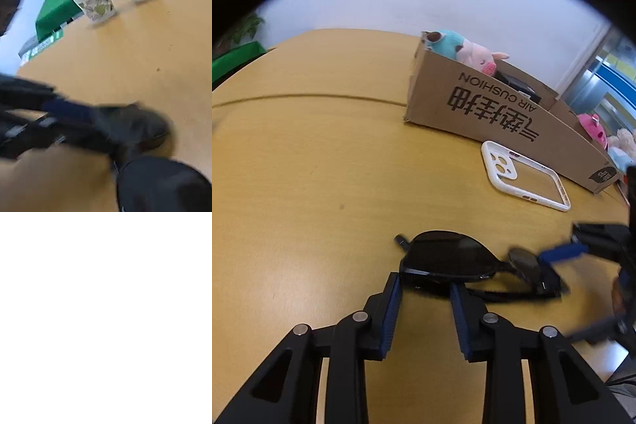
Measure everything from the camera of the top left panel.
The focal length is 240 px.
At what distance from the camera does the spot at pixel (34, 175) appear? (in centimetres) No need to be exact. Approx. 22cm.
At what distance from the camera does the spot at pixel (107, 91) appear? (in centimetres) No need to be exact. Approx. 25cm.
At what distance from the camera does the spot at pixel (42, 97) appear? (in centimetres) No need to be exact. Approx. 20cm.
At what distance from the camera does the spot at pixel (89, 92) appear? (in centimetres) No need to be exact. Approx. 27cm.
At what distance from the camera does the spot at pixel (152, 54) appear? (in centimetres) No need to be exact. Approx. 26cm.
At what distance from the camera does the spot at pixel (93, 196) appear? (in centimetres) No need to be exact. Approx. 16cm.
